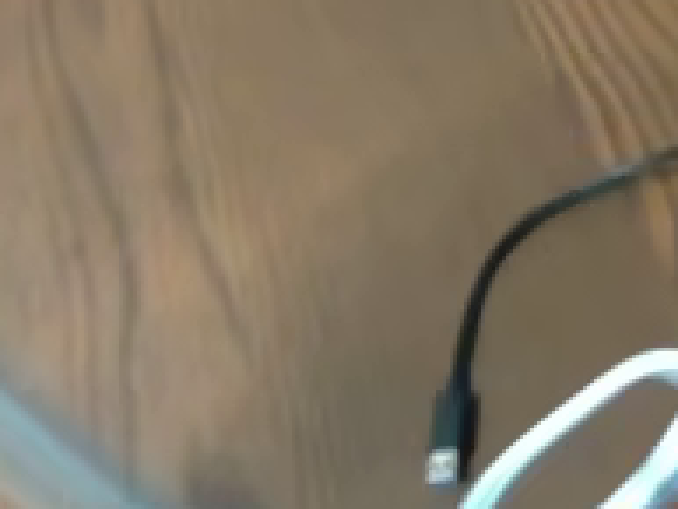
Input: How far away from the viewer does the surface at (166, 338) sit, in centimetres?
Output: 57.3 centimetres
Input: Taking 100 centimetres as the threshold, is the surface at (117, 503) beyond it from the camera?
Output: no
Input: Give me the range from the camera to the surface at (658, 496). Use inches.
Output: 15.4 inches
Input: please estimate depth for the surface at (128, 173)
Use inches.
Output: 26.3 inches
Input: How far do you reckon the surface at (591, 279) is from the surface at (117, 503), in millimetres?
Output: 235 millimetres
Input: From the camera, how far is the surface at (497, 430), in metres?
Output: 0.444 metres
